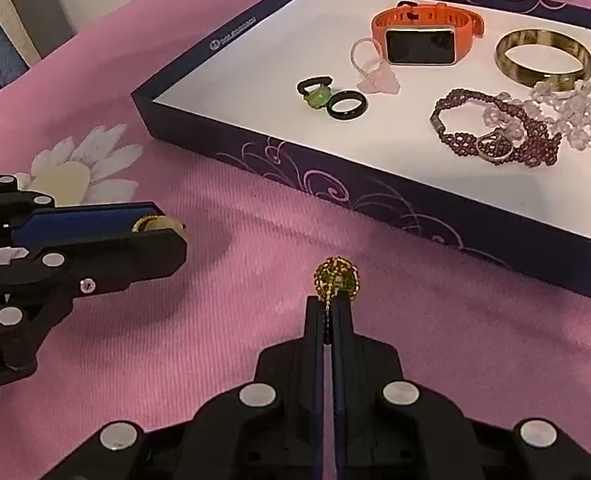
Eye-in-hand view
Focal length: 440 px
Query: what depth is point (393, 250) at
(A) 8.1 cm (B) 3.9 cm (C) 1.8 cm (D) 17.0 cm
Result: D
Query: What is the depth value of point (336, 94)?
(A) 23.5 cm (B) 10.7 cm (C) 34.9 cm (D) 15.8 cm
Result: A
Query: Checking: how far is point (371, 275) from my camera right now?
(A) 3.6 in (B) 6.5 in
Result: B
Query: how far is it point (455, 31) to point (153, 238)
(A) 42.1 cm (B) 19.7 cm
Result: B
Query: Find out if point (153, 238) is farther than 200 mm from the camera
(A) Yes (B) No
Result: B
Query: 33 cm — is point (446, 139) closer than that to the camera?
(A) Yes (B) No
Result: A
